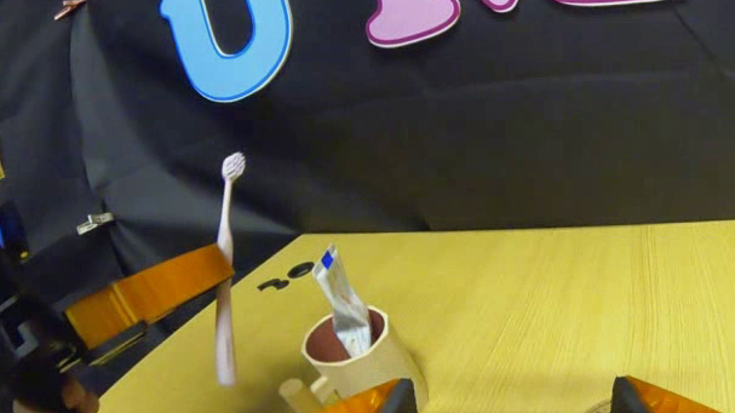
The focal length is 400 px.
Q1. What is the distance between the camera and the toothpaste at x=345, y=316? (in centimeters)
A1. 28.6 cm

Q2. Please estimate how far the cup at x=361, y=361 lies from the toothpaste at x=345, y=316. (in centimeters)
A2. 4.0 cm

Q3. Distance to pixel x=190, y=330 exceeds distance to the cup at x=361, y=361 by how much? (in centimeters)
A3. 33.9 cm

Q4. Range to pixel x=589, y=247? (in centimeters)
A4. 44.5 cm

